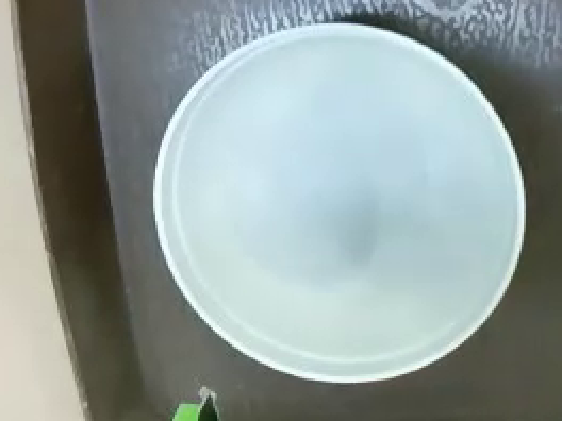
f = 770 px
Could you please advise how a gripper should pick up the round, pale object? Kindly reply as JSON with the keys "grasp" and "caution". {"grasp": "Pinch it gently at the rim", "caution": "Keep it level and use light force, in case it is fragile or holds something"}
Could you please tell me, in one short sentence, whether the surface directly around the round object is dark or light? The surface around it is dark.
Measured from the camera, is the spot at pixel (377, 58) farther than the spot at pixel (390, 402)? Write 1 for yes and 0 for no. 0
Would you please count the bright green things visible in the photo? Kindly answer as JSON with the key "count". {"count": 1}
